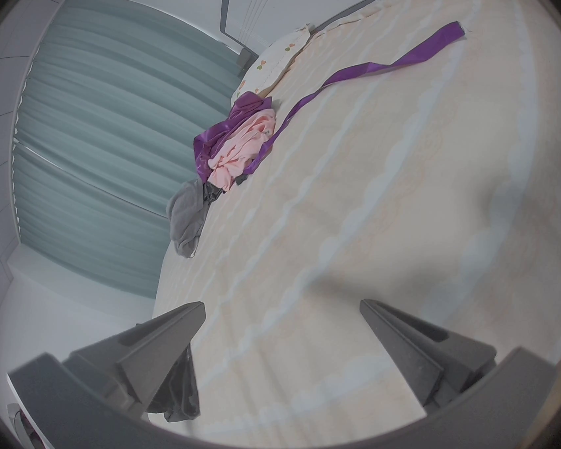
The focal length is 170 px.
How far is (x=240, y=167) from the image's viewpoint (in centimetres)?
32.9

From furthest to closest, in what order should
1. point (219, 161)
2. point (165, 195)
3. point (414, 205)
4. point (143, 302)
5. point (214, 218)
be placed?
point (143, 302), point (165, 195), point (214, 218), point (219, 161), point (414, 205)

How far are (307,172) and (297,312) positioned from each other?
5.58 inches

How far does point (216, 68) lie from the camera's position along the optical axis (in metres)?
1.039

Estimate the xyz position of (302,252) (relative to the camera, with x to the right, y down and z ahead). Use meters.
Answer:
(0.019, 0.024, 0.150)

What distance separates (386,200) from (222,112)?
1.614 meters

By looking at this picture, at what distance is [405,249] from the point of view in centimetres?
8.6

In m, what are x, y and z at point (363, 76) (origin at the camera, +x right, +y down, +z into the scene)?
(0.105, -0.184, 0.158)

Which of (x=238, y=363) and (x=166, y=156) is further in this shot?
(x=166, y=156)

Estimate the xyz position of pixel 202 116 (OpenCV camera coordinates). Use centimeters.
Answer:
(-66.9, -92.3, 123.4)

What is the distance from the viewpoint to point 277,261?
172mm

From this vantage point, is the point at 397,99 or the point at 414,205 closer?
the point at 414,205

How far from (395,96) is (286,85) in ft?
1.321

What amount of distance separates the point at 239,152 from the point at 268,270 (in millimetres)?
243

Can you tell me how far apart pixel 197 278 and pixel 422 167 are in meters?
0.430

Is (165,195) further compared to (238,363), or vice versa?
(165,195)

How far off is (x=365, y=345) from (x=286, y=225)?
129 mm

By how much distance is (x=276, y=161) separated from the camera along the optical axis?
25.6 centimetres

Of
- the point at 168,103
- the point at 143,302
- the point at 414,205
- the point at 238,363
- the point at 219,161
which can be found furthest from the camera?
the point at 143,302

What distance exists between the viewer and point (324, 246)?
0.437ft

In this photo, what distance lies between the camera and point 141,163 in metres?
1.240

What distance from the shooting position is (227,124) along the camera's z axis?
12.98 inches

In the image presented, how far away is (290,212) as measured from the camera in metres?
0.184
